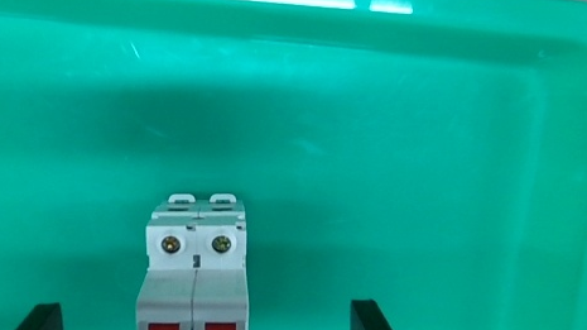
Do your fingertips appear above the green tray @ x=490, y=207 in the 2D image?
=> No.
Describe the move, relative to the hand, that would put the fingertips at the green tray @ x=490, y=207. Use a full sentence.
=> The hand-frame displacement from the fingertips to the green tray is 12.4 centimeters right, 1.9 centimeters up and 5.5 centimeters forward.
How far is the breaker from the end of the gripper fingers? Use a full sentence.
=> The gap between the jaw tips and the breaker is about 1.2 centimeters.
